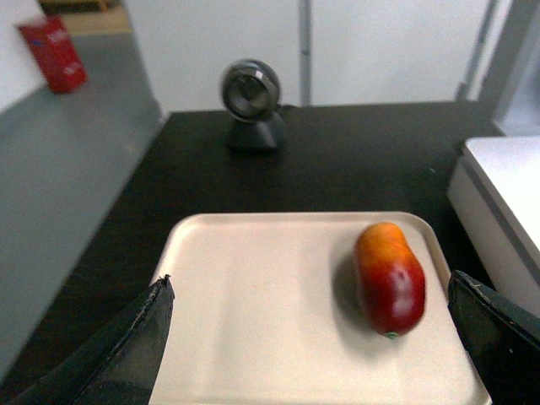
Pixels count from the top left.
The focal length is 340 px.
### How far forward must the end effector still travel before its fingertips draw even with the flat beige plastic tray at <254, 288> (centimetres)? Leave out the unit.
18.9

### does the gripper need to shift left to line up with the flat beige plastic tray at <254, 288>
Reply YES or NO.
YES.

